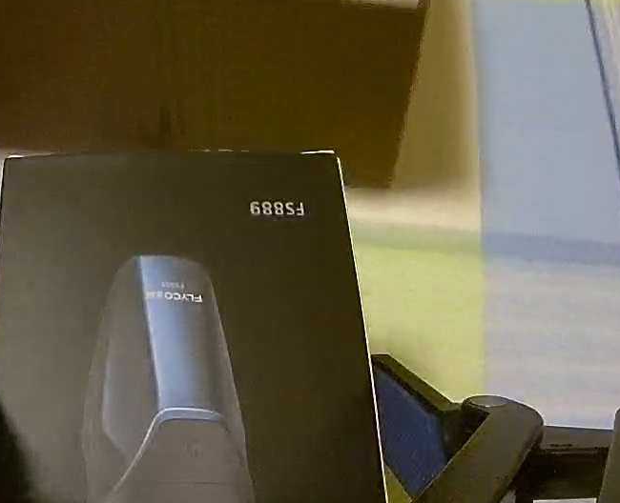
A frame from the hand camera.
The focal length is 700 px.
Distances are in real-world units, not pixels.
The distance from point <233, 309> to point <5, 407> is 2 inches.
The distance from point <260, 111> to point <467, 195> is 4 inches.
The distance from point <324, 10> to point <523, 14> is 8 inches.
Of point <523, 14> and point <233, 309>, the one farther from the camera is point <523, 14>.
